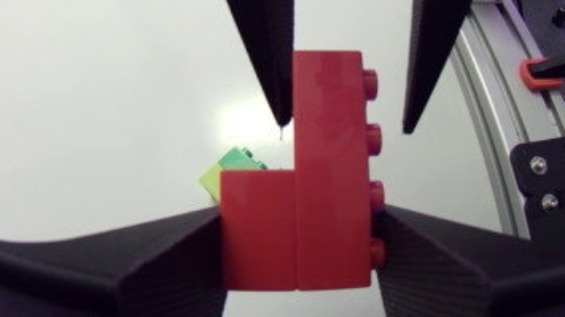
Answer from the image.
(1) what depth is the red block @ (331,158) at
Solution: Somewhere near 8.3 centimetres.
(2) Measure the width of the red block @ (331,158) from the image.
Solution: The red block @ (331,158): about 1.7 centimetres.
